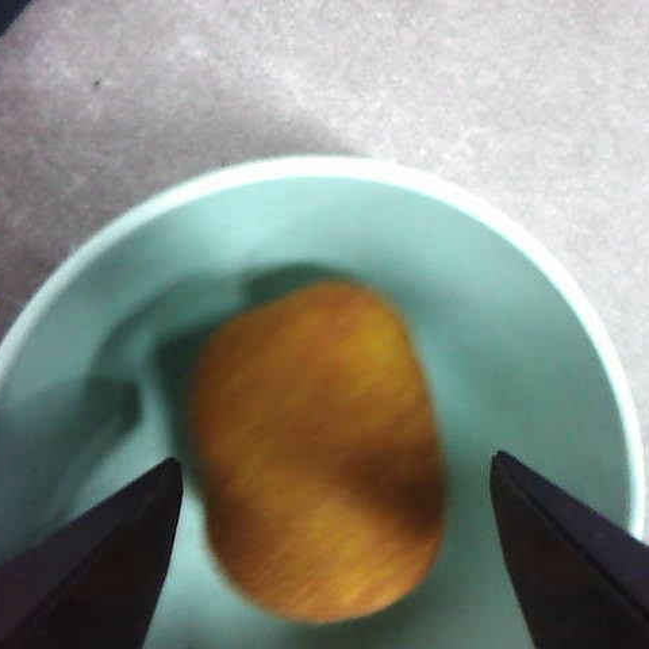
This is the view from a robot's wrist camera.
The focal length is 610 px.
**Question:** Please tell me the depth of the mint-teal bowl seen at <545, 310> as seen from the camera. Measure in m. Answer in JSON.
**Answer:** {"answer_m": 0.122}

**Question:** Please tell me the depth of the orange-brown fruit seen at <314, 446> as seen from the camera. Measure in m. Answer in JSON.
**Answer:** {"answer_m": 0.118}

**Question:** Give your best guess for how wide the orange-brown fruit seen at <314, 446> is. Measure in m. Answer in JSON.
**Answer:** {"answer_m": 0.050}

